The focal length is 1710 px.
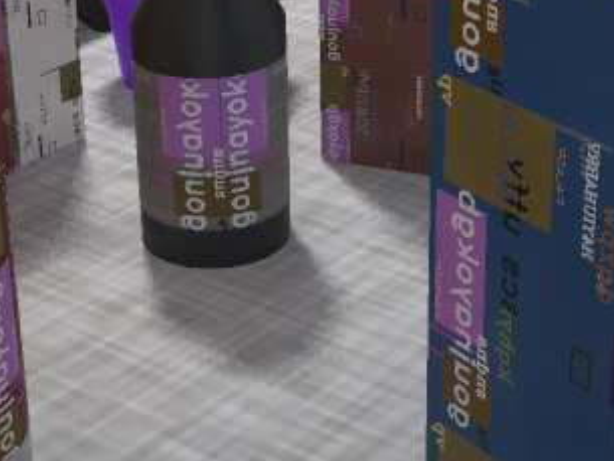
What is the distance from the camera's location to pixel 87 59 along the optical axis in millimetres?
773

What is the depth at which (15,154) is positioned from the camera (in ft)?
2.196

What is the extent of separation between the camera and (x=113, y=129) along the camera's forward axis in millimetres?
702

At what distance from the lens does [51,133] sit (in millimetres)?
678

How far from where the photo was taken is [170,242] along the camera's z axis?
596 mm

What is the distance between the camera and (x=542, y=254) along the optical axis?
41.1 cm

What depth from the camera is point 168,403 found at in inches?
20.50

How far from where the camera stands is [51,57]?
66.6cm

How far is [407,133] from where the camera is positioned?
65.4 cm
